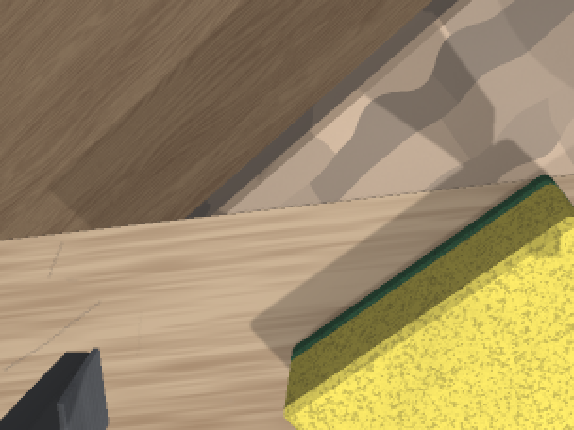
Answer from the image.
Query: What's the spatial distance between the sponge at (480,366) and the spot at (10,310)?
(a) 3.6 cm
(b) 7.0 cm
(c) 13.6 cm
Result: (c)
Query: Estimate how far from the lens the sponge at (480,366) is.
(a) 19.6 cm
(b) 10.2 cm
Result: (a)
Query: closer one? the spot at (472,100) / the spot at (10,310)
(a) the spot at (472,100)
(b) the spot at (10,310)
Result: (a)
